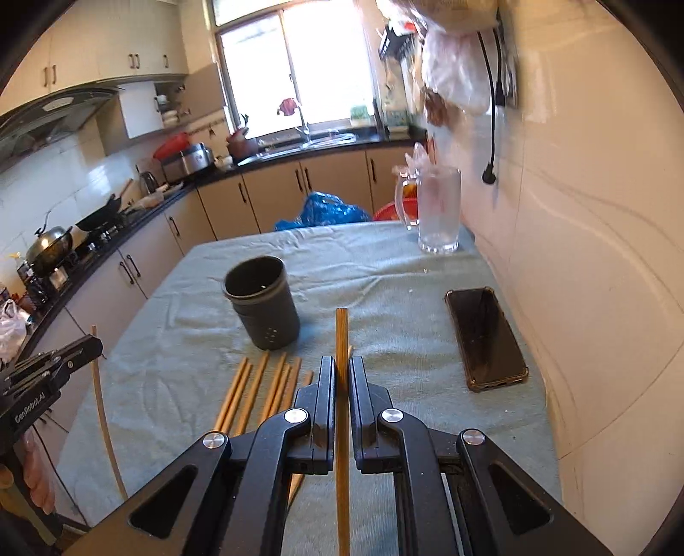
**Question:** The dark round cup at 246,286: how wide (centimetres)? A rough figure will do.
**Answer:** I'd say 7 centimetres.

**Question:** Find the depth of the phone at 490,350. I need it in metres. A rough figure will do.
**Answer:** About 0.28 metres from the camera.

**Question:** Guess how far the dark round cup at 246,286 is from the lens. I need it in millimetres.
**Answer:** Somewhere near 333 millimetres.

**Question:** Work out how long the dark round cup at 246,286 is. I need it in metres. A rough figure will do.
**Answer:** Somewhere around 0.12 metres.

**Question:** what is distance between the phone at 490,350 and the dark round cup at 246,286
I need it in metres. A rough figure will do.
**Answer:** About 0.32 metres apart.

